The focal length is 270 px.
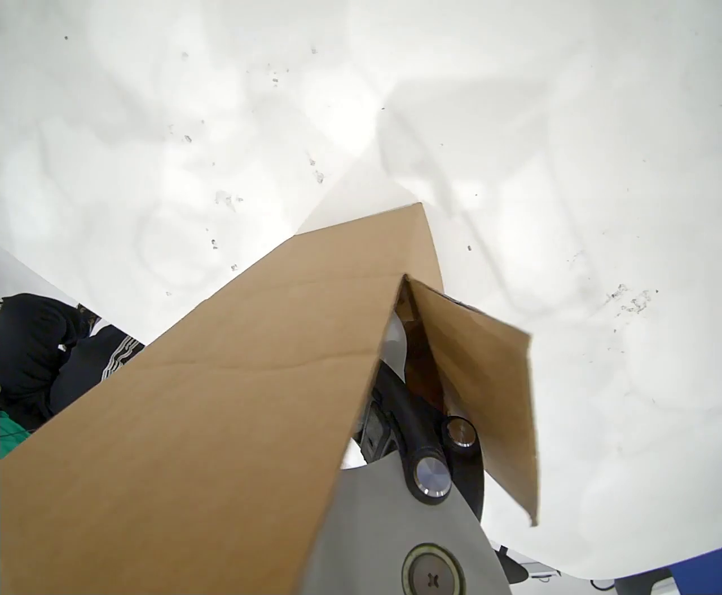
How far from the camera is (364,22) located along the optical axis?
11.0 centimetres

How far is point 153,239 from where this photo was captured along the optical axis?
0.675 ft

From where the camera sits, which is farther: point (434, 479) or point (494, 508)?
point (494, 508)

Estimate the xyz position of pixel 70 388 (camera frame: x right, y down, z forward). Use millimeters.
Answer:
(-725, 246, 728)

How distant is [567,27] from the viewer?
0.302 ft

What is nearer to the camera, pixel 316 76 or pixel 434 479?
pixel 434 479

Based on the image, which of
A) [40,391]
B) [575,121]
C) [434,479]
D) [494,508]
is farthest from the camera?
[40,391]

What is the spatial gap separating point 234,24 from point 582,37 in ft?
0.505

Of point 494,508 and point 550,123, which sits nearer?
point 550,123

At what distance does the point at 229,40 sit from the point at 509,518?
468 millimetres

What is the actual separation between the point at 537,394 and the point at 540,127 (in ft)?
0.574

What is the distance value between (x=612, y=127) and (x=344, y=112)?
12.4 cm

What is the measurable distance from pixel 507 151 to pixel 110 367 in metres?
0.957

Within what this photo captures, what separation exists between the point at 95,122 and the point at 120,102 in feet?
0.091

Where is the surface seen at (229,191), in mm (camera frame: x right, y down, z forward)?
(-69, -66, 170)

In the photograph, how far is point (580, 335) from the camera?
158 mm

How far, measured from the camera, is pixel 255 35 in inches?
4.82

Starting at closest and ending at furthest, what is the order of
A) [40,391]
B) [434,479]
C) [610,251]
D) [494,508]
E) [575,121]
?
[434,479], [575,121], [610,251], [494,508], [40,391]

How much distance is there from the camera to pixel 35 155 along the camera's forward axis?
0.628 ft

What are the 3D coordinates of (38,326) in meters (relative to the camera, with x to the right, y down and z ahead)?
(-0.850, 0.080, 0.755)

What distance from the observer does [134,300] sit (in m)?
0.250

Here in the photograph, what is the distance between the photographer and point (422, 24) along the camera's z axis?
0.345 feet

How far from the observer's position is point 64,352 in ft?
2.487
